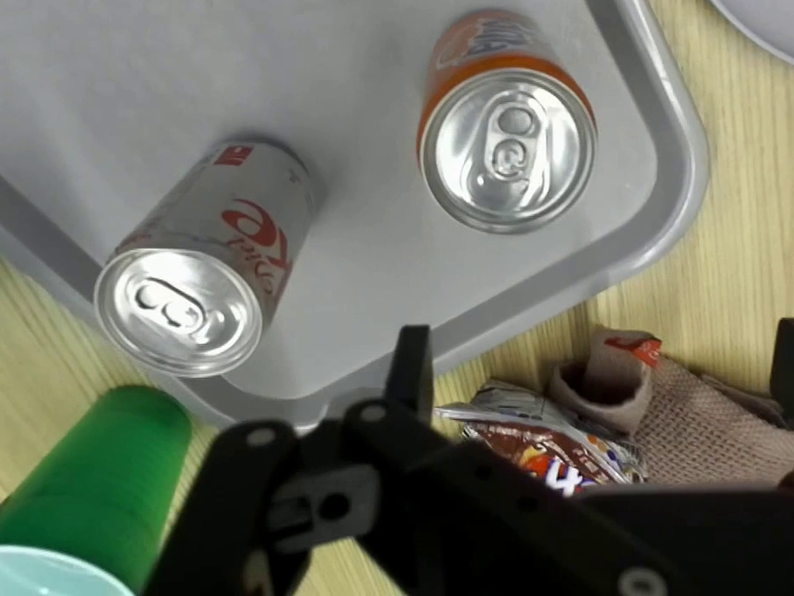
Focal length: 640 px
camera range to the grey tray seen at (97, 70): 27.3 centimetres
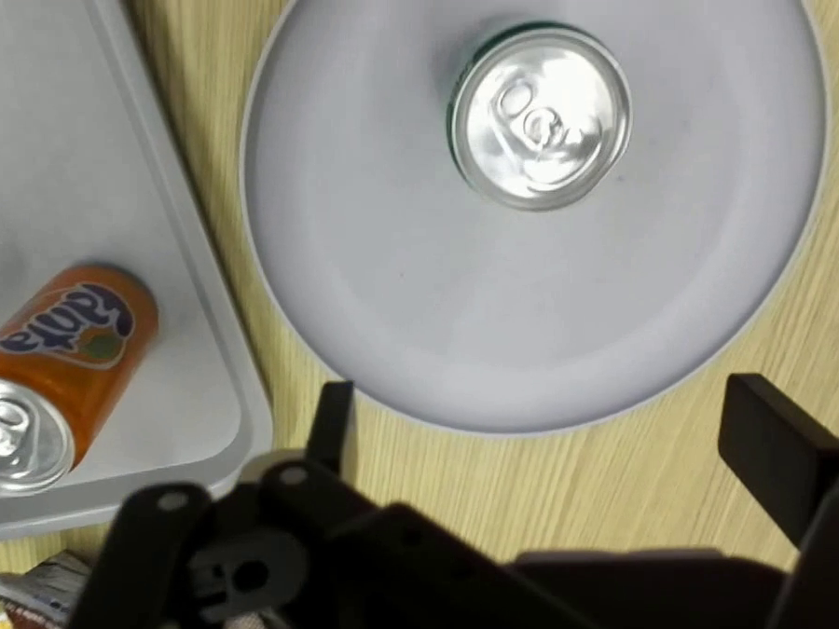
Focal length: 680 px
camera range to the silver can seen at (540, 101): 20.4 centimetres
